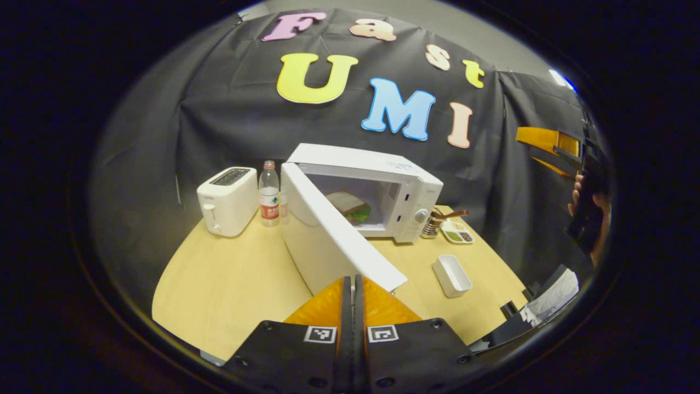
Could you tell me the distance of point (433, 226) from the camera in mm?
613

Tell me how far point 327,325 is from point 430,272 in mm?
509

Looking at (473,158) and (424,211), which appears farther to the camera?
(473,158)

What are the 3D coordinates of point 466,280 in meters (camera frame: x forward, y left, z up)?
(0.386, -0.349, -0.271)

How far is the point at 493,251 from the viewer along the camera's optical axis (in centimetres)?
59.8

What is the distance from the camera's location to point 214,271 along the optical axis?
1.042ft

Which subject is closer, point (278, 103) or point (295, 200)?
point (295, 200)

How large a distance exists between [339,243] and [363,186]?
0.518 meters

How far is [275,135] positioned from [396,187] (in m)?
0.539

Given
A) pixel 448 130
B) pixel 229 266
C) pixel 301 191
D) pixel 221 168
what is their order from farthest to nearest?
pixel 448 130, pixel 221 168, pixel 229 266, pixel 301 191

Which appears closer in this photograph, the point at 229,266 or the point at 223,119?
the point at 229,266

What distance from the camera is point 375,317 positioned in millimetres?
80

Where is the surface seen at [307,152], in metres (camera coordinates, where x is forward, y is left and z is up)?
(0.504, 0.132, 0.169)

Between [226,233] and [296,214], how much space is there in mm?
328

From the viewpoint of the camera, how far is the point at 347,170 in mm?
429

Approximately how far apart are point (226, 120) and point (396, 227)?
2.807ft

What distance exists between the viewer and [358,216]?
2.047ft

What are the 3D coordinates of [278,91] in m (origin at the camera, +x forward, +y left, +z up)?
(0.550, 0.299, 0.519)

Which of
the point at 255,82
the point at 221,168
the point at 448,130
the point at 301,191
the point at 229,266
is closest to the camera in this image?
the point at 301,191

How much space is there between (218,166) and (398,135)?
87.3 cm

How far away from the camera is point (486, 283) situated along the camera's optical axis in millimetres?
417

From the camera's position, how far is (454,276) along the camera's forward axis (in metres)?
0.445

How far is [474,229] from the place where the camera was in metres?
0.985
